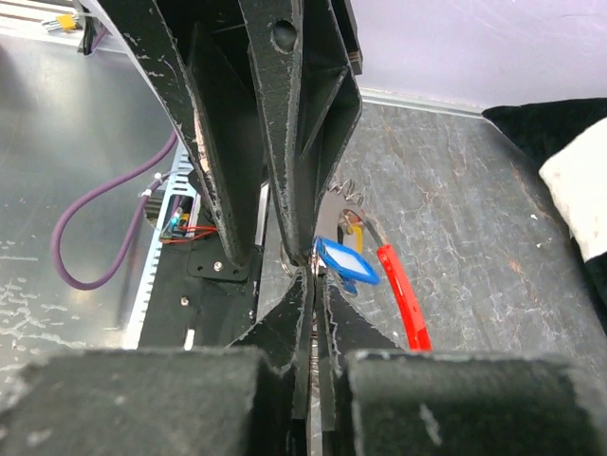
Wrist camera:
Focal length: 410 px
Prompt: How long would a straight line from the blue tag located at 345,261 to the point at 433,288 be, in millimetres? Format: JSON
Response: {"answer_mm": 375}

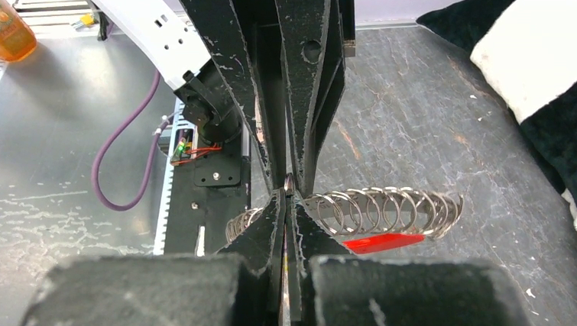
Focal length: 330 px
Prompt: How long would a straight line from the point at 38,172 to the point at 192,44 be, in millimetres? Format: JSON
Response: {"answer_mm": 336}

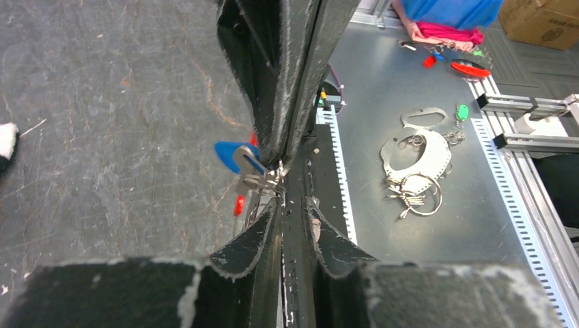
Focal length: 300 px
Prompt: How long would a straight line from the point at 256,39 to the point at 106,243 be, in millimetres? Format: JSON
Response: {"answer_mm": 411}

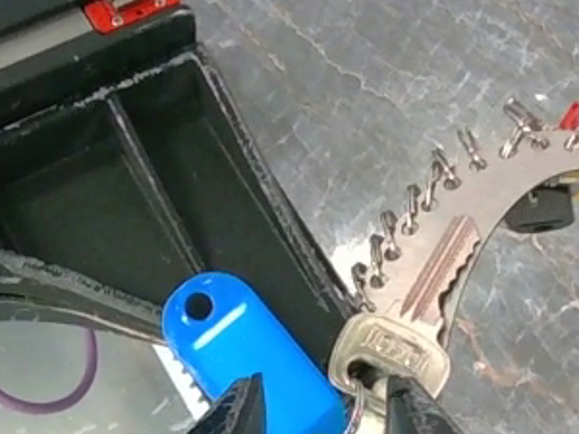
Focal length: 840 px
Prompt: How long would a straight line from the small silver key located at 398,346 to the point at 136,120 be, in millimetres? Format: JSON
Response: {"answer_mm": 78}

